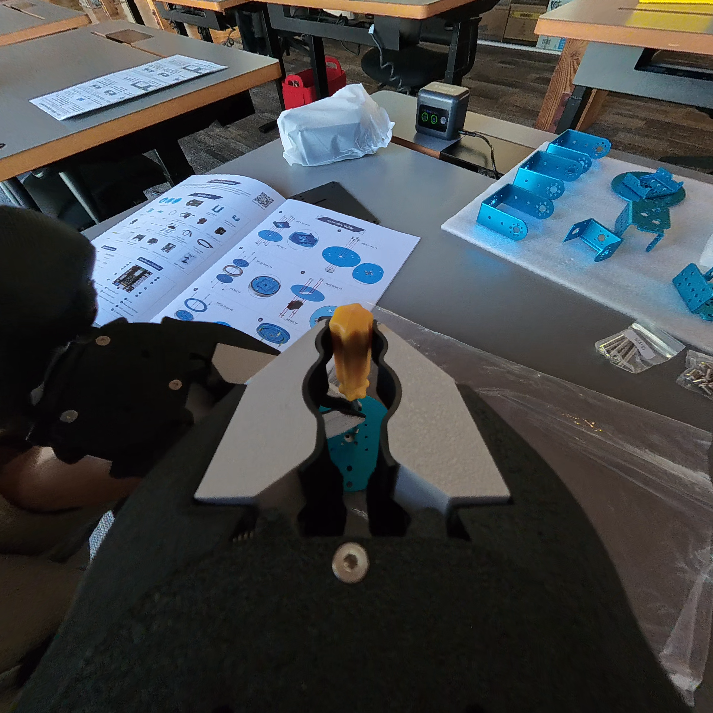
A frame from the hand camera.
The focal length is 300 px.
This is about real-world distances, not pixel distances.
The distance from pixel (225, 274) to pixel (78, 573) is 29.2 cm.
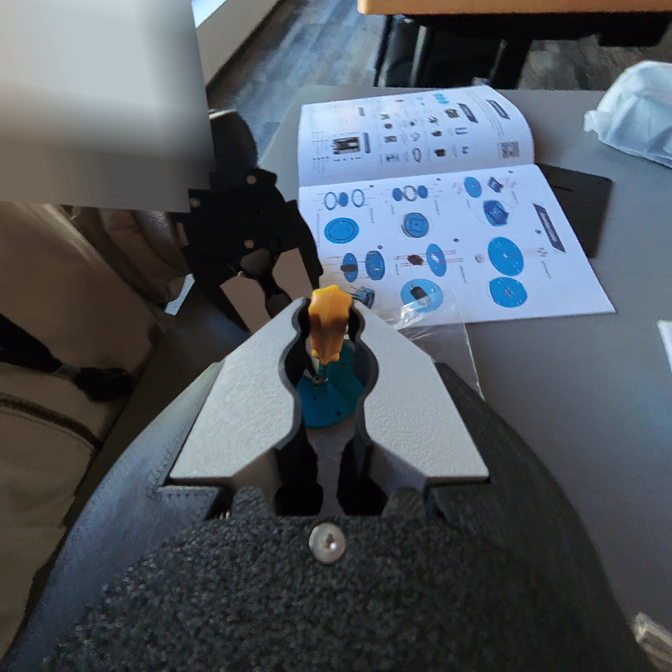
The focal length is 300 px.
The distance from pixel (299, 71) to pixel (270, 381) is 282.5 cm.
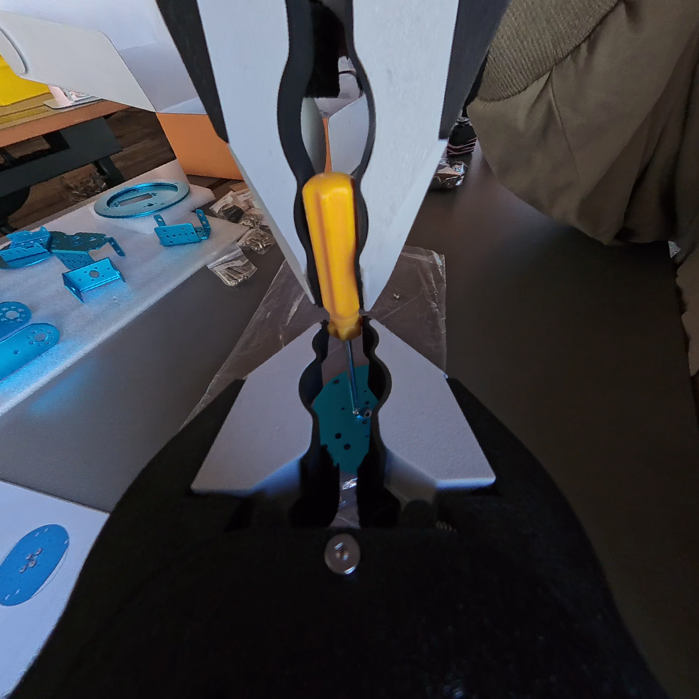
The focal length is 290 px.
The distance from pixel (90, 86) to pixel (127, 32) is 30.4 cm.
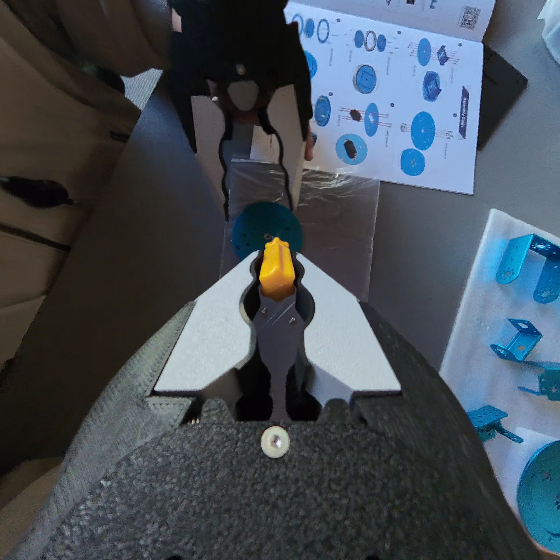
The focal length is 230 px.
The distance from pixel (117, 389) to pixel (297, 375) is 22.2 cm.
